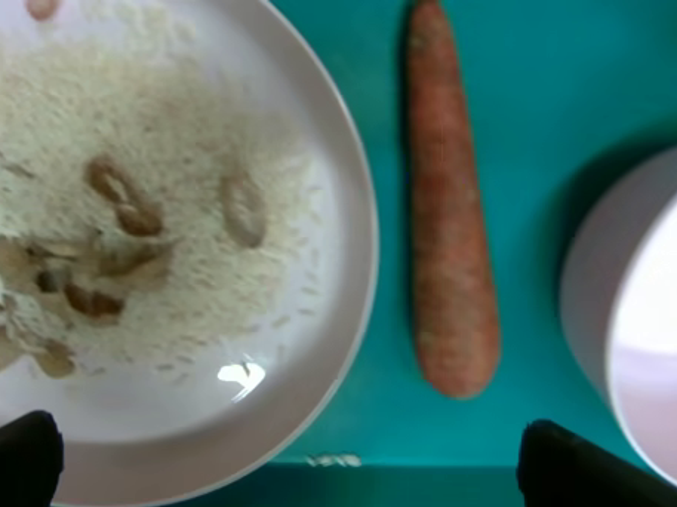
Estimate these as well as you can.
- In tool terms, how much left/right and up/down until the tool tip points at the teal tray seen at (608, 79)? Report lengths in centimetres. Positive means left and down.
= -10.7, -5.9
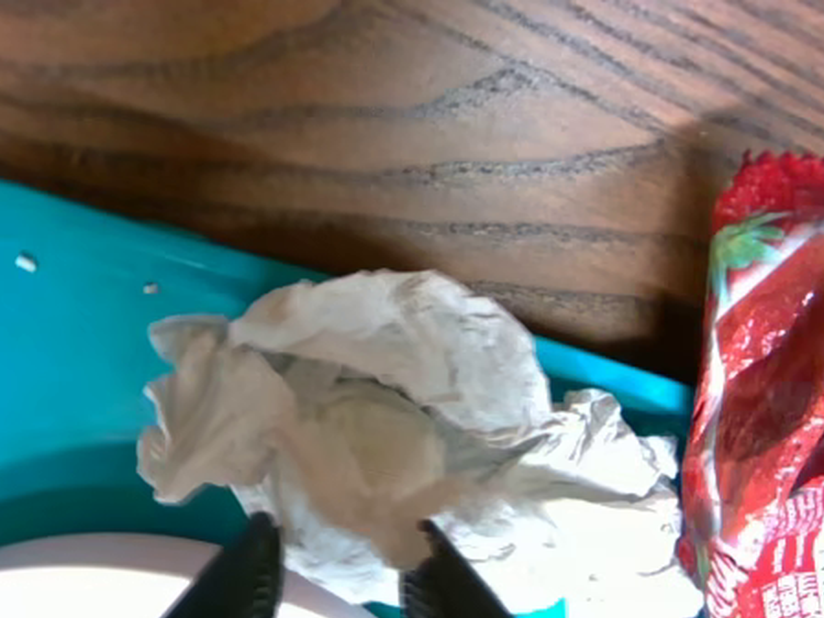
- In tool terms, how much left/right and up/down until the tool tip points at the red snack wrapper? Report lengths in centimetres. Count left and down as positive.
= -9.9, 2.4
